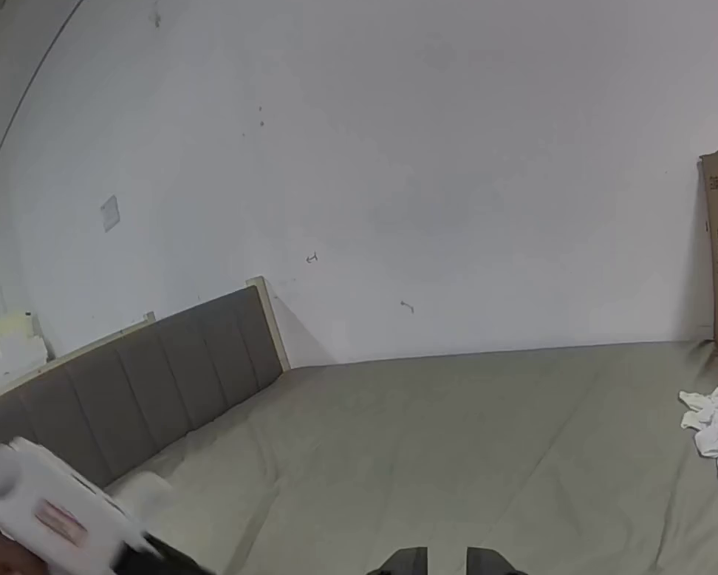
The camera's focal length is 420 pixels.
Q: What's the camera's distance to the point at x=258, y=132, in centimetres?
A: ~153.9 cm.
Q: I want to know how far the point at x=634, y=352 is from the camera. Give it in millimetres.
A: ~897 mm.
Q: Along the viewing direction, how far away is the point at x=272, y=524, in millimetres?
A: ~612 mm.
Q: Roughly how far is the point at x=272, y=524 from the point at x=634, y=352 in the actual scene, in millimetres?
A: ~931 mm.
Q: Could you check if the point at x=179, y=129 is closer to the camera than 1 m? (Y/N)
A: N.
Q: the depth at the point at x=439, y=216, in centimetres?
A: ~123.8 cm.
